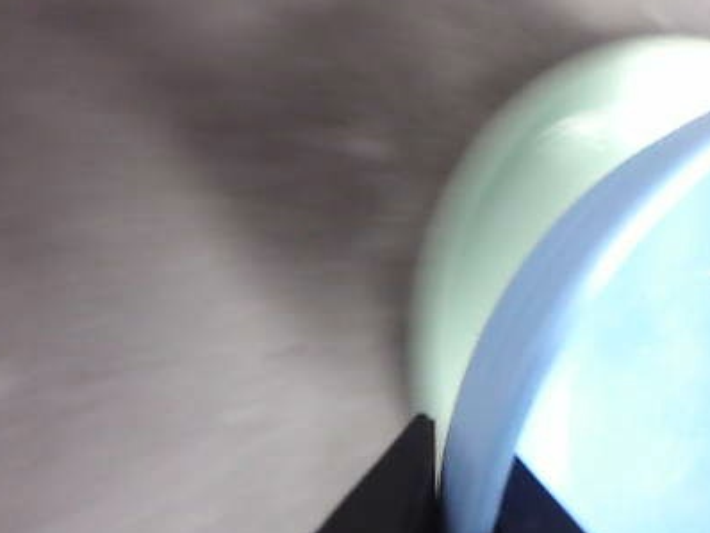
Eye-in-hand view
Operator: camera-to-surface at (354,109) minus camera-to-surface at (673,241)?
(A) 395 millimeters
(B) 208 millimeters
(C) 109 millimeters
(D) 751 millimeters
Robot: (C) 109 millimeters
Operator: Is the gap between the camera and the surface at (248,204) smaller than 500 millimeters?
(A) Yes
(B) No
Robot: (A) Yes
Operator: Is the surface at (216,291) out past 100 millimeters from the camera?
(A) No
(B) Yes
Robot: (B) Yes
